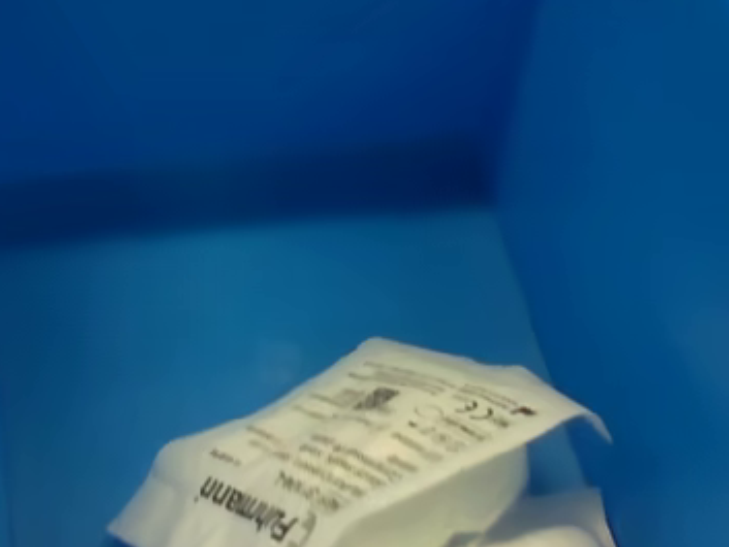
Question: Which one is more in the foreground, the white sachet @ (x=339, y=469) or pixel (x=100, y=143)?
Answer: white sachet @ (x=339, y=469)

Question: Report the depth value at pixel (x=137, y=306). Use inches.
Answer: 11.9

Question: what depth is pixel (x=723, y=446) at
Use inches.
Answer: 9.2

